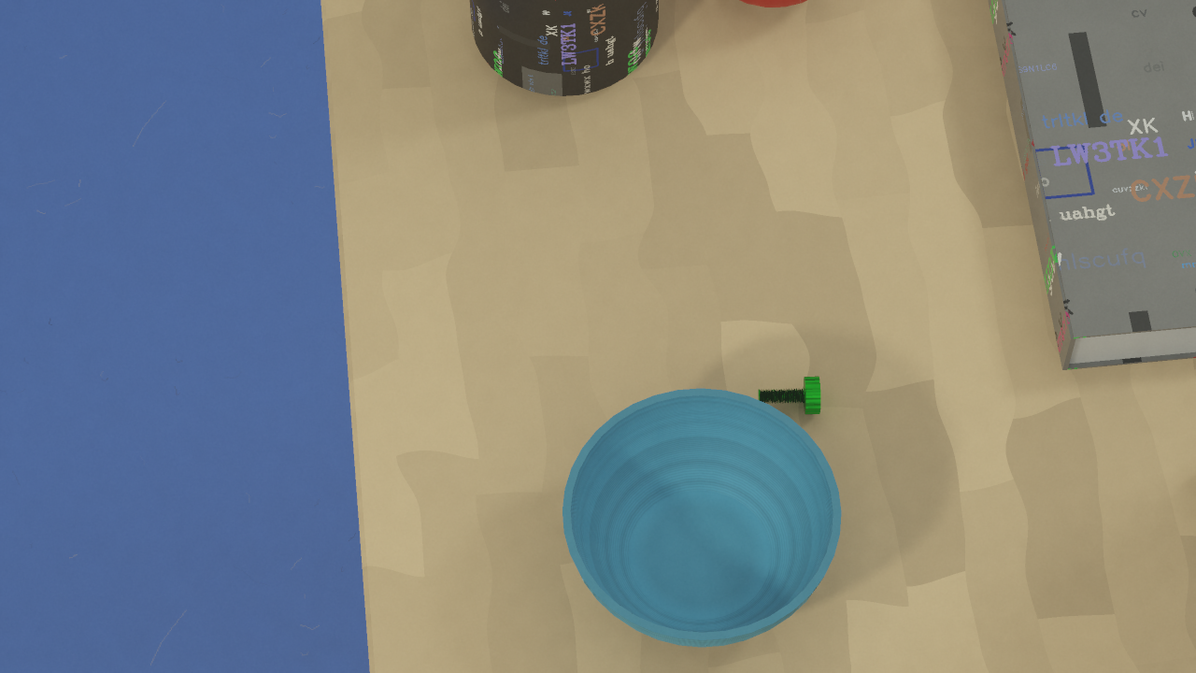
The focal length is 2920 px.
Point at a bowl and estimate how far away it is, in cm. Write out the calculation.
Pixel: (702, 516)
Opposite edges: (581, 577), (823, 455)
Size in the image = √((823 - 581)² + (577 - 455)²) = 271 px
Real size ≈ 10.0 cm
Depth = focal length × real size / size in the image = 2920 × 10.0 / 271 = 107.7 cm
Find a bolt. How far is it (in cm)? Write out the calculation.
Pixel: (797, 395)
Opposite edges: (758, 395), (819, 395)
Size in the image = 819 - 758 = 61 px
Real size ≈ 2.4 cm
Depth = focal length × real size / size in the image = 2920 × 2.4 / 61 = 114.9 cm
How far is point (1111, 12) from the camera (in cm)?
117.6
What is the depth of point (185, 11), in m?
2.00
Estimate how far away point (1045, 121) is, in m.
1.15
